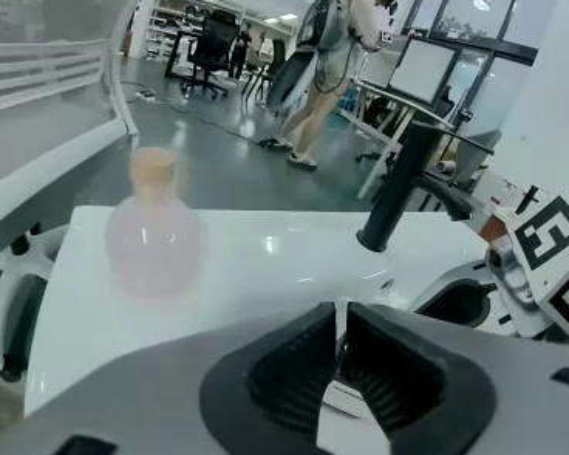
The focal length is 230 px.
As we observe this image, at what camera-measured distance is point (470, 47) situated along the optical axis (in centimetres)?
265.9

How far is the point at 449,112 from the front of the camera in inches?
70.72

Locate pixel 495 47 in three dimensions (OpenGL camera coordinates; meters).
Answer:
(3.537, 3.078, -2.238)

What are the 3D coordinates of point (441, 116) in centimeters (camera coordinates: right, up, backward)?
(154.3, 109.0, -182.0)

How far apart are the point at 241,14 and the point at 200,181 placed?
5.441m

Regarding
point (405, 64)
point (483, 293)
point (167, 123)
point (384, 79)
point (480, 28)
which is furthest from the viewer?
point (480, 28)

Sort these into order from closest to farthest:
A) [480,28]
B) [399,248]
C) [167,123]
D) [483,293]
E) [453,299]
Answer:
[483,293]
[453,299]
[399,248]
[167,123]
[480,28]

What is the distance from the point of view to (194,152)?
148.3 centimetres

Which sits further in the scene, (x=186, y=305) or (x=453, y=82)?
(x=453, y=82)

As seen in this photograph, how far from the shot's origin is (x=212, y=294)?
20.7cm

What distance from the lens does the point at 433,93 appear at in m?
1.126

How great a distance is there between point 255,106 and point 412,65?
2.259 meters

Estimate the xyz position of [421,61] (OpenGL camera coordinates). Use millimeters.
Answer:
(868, 1097, -1125)

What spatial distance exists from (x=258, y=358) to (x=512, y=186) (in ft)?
11.251

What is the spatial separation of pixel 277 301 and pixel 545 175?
3.990 m

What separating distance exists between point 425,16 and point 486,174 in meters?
4.068

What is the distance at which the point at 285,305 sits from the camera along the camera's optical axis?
8.72 inches

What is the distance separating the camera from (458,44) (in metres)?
2.839

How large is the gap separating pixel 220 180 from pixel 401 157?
3.955ft

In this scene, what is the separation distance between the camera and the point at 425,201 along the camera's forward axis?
1.242 metres

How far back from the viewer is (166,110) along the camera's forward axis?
191.7cm

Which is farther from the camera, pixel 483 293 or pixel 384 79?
pixel 384 79

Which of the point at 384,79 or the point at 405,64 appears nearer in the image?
the point at 405,64
